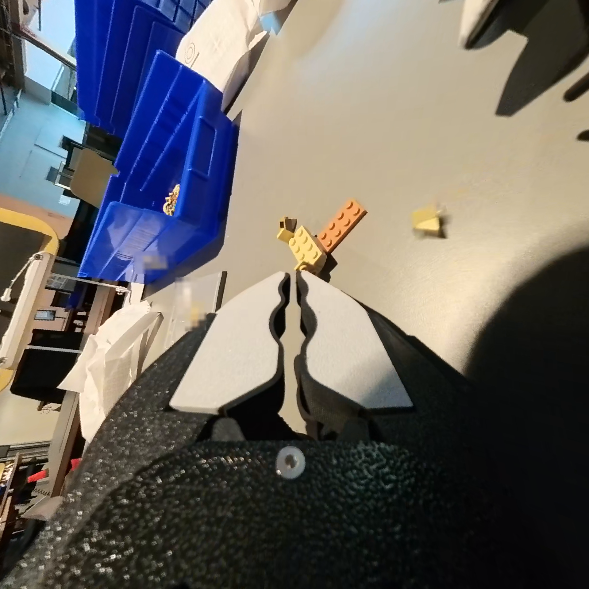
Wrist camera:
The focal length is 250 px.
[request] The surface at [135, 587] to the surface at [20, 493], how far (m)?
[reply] ~6.672m
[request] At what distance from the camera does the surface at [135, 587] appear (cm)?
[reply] ~3.6cm
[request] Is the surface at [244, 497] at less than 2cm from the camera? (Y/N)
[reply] N
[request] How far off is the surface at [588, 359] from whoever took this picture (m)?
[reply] ~0.073m
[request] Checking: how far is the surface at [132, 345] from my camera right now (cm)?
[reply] ~38.2cm
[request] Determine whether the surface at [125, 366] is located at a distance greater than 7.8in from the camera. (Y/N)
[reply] Y
